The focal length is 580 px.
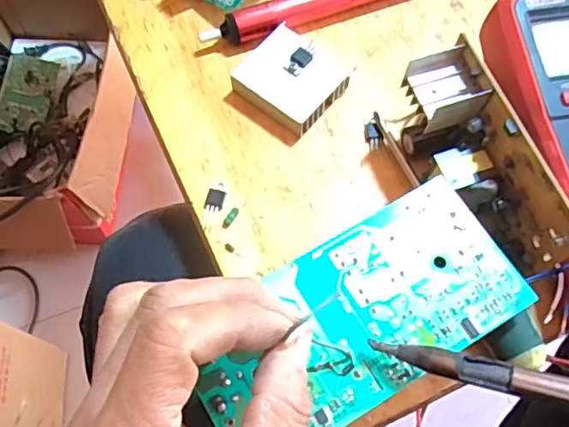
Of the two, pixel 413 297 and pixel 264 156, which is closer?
pixel 413 297

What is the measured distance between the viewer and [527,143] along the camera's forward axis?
0.863 feet

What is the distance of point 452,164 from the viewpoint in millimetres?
291

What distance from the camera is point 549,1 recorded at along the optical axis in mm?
299

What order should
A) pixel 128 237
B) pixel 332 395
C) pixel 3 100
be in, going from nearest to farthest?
pixel 332 395, pixel 128 237, pixel 3 100

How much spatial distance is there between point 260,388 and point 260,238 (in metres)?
0.121

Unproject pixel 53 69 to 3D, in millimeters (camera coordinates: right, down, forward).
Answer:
(-371, -232, 924)

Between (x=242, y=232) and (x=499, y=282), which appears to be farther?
(x=242, y=232)

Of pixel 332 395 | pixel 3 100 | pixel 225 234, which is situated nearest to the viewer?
pixel 332 395

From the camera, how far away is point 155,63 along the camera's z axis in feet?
1.169

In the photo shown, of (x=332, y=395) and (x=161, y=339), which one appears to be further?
(x=332, y=395)

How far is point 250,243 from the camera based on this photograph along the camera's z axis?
311 mm

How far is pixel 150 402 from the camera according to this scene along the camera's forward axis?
0.173 metres

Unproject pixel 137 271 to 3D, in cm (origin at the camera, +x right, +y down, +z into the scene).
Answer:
(-8.8, 3.5, 34.5)

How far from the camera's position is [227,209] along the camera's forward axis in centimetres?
31.7

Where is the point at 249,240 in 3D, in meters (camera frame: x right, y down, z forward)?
(-0.019, 0.015, 0.311)

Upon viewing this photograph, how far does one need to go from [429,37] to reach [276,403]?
0.259 meters

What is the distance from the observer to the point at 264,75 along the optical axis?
330 mm

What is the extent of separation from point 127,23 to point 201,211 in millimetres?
142

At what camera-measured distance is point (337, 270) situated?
0.856 feet

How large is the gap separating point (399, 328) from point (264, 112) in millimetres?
155

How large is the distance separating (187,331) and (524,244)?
0.188 meters

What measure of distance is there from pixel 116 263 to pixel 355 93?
0.587 feet
